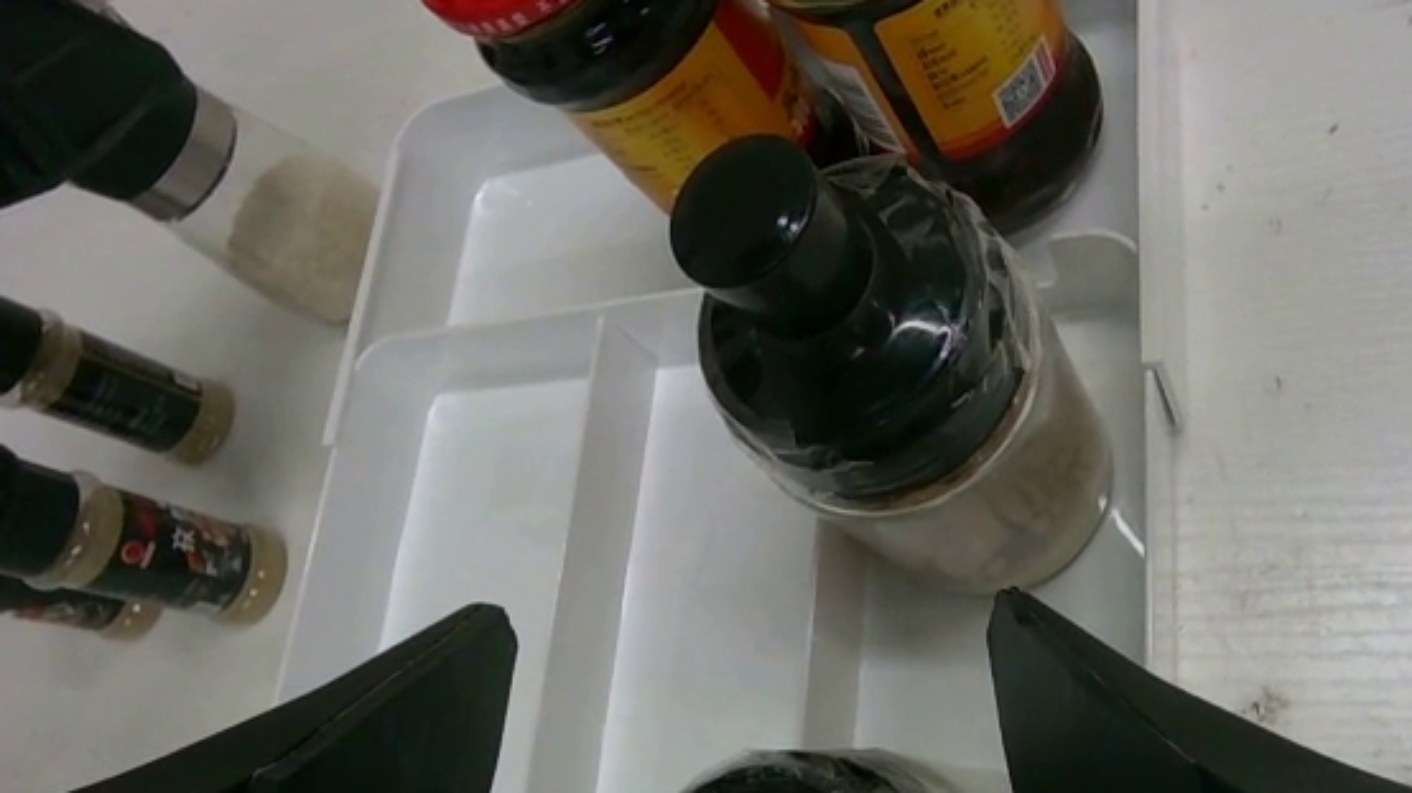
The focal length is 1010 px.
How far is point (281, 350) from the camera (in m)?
0.439
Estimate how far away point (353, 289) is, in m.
0.398
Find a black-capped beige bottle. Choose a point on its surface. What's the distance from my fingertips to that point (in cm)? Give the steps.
Where the fingertips would meet: at (748, 621), depth ~ 14.9 cm
Black-capped beige bottle: at (44, 526), depth ~ 31.8 cm
Ahead = object depth - fingertip depth = 31.8 - 14.9 = 16.9 cm
Right of the fingertips ~ -23.1 cm
Down from the fingertips ~ -0.8 cm
Distance = sqrt(ahead**2 + right**2 + down**2) = sqrt(16.9**2 + (-23.1)**2 + (-0.8)**2) = 28.6 cm
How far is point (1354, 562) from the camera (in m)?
0.228
